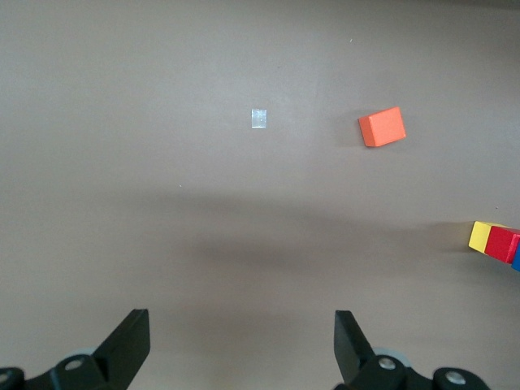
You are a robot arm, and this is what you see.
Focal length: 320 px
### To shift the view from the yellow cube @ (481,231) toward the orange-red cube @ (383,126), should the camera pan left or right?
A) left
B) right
A) left

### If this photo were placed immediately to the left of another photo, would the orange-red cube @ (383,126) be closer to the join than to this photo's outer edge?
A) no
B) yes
B) yes

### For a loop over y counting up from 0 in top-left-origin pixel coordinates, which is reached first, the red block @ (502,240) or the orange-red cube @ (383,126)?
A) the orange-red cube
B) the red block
A) the orange-red cube

